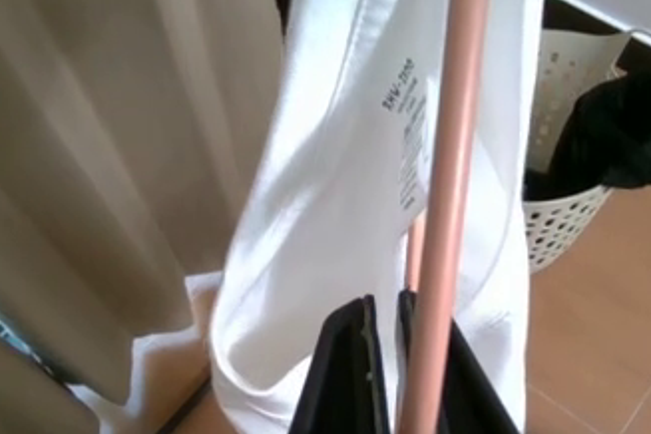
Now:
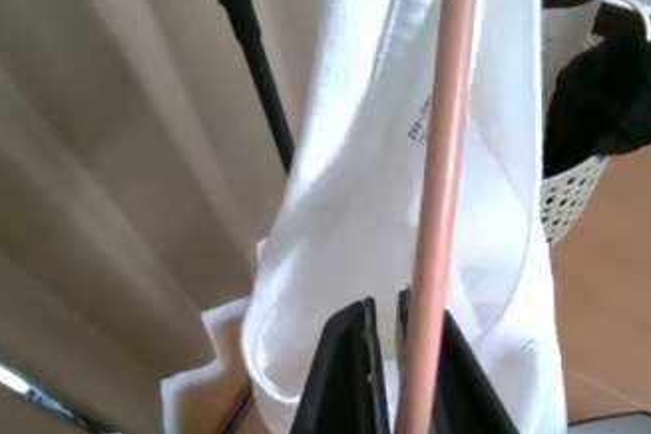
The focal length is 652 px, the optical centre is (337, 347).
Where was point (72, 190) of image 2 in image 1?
[78, 129]
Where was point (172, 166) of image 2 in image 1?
[183, 122]
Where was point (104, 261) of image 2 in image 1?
[98, 208]
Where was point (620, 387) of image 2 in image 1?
[585, 414]
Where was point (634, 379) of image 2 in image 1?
[600, 409]
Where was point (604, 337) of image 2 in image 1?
[578, 363]
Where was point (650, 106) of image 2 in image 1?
out of view
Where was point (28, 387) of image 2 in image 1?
out of view
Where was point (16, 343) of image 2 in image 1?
out of view
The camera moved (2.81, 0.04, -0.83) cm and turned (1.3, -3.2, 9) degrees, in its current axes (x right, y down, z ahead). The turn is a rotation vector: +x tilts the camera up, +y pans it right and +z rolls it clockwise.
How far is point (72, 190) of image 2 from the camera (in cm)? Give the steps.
Match in image 1: (78, 129)
Lens distortion: small
Corrected for the turn = (78, 129) rotated by (-1.3, 3.2, -9) degrees = (92, 189)
Disparity in x = 92 - 72 = 20 px
Pixels from centre = 92 - 337 = -245 px
Depth = (focal length * move right - pixels from centre * move ahead) / disparity = (652 * 2.81 - (-245) * (-0.83)) / 20 = (1832.12 - 203.35) / 20 = 1628.77 / 20 = 81.4 cm
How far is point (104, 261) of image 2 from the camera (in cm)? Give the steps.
Match in image 1: (98, 208)
Lens distortion: small
Corrected for the turn = (98, 208) rotated by (-1.3, 3.2, -9) degrees = (122, 261)
Disparity in x = 122 - 104 = 18 px
Pixels from centre = 122 - 337 = -215 px
Depth = (focal length * move right - pixels from centre * move ahead) / disparity = (652 * 2.81 - (-215) * (-0.83)) / 18 = (1832.12 - 178.45) / 18 = 1653.67 / 18 = 91.9 cm
